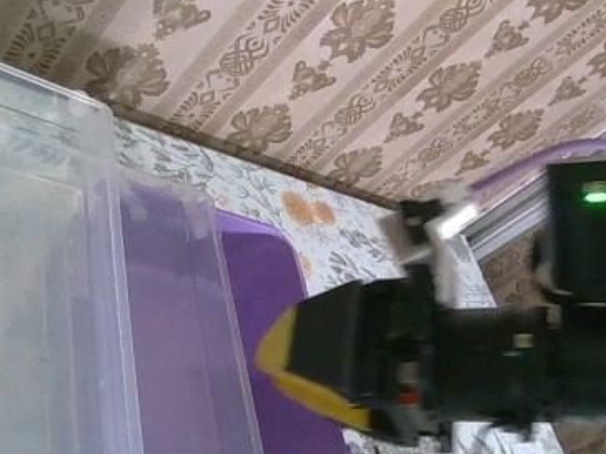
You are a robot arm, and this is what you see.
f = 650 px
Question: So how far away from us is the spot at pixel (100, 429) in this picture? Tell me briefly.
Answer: Estimated at 23.6 cm.

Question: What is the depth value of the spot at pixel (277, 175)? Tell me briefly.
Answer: Depth: 64.4 cm.

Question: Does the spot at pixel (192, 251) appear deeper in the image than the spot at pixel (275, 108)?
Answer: nope

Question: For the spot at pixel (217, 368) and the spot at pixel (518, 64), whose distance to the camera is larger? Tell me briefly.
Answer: The spot at pixel (518, 64) sits farther back.

